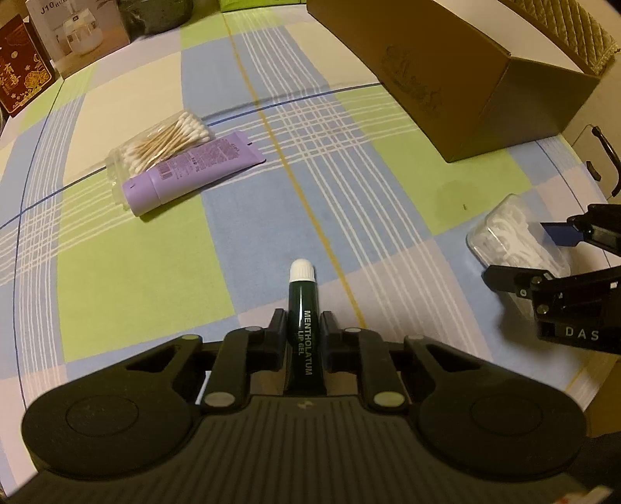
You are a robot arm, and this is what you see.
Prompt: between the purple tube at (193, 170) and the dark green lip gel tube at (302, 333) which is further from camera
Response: The purple tube

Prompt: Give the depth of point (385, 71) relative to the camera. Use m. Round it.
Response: About 0.25 meters

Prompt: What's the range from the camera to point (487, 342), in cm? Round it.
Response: About 17 centimeters

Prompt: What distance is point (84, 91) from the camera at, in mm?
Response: About 278 millimeters

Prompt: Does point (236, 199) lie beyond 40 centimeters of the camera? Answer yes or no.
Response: No

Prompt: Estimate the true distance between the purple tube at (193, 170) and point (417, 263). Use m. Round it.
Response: About 0.18 meters

